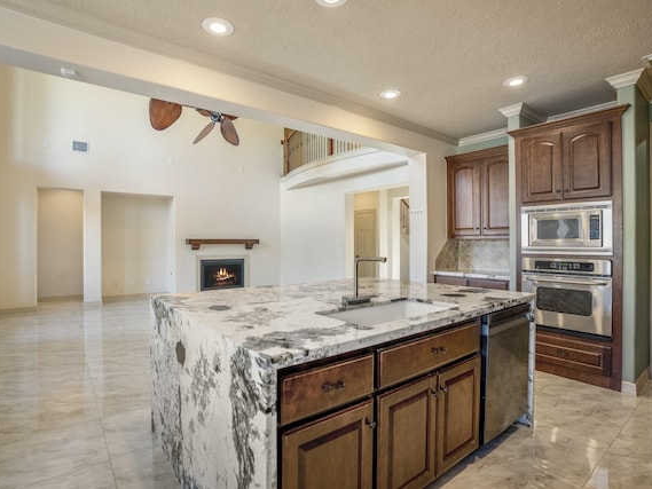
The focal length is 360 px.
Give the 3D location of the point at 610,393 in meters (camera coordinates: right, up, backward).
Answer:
(2.33, -1.22, -2.96)

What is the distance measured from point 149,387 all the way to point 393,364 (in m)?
2.44

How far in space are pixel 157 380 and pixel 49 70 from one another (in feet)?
6.81

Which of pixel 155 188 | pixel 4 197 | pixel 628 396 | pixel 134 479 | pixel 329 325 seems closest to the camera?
pixel 329 325

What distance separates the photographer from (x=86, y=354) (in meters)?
3.89

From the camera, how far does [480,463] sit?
78.9 inches

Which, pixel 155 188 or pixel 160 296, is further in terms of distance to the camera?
pixel 155 188

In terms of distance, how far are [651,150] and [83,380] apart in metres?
5.43

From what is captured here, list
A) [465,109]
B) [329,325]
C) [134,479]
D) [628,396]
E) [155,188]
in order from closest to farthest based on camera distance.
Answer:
1. [329,325]
2. [134,479]
3. [628,396]
4. [465,109]
5. [155,188]

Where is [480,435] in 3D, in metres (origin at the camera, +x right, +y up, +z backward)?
(0.87, -1.07, -2.02)

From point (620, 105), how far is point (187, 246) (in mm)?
7533

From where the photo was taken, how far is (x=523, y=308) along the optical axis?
7.53 ft

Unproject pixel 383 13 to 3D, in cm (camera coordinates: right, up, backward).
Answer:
(35, 140, -218)

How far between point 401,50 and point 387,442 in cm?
251

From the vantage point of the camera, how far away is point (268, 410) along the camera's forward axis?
1087 mm

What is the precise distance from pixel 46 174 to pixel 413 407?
7.64m

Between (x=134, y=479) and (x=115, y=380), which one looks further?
(x=115, y=380)

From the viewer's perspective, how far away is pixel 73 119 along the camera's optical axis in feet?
22.3

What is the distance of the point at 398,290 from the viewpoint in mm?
2571

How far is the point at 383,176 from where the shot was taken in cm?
633

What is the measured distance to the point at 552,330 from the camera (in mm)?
3367

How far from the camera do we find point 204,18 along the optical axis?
2.24 meters

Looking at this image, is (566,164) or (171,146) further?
(171,146)
